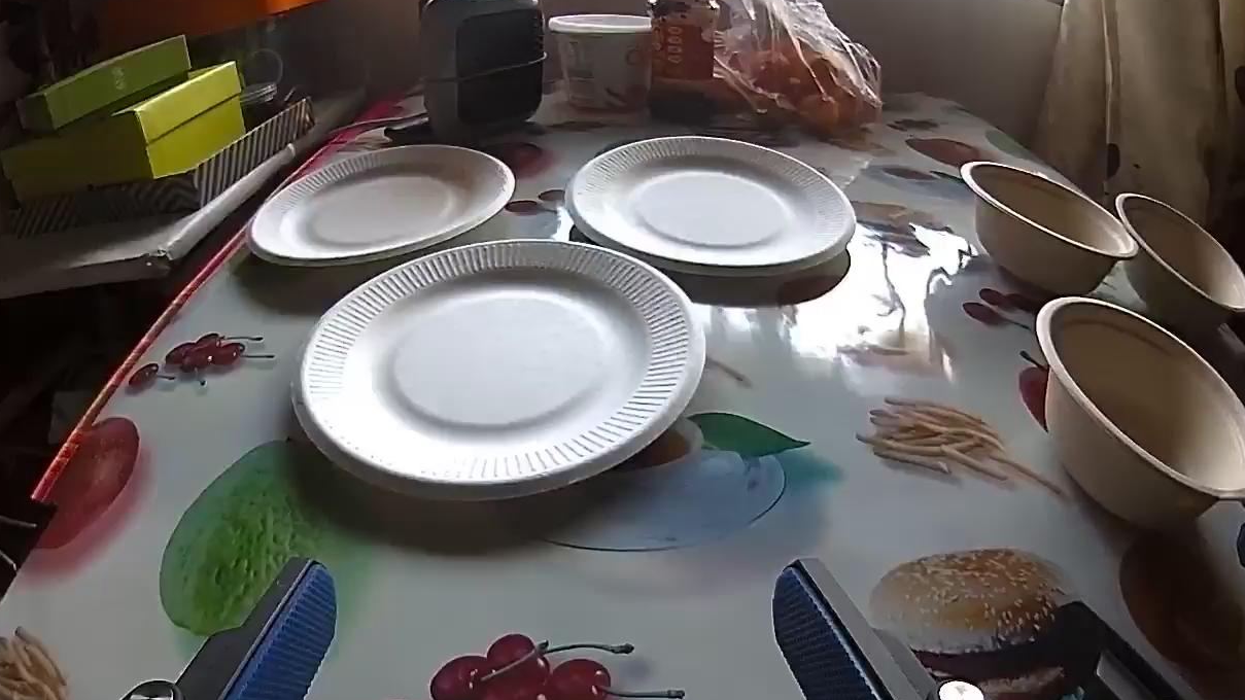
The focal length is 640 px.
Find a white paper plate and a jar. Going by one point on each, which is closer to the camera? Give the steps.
White paper plate: pixel (504, 368), depth ≈ 26.9 cm
Jar: pixel (682, 5), depth ≈ 46.5 cm
Compare the depths: 26.9 < 46.5
Closer: white paper plate
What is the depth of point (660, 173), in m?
0.404
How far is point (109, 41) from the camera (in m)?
0.555
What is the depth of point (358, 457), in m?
0.216
